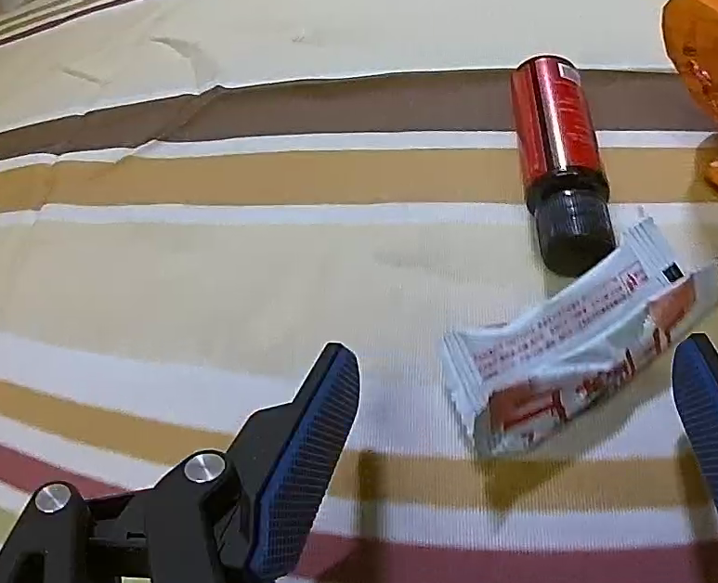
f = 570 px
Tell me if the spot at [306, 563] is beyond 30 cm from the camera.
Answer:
No.
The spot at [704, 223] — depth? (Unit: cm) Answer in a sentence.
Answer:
That's 14.0 cm.
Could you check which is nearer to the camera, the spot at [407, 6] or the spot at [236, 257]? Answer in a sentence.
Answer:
The nearer one is the spot at [236, 257].
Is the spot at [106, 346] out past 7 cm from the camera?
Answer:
Yes.
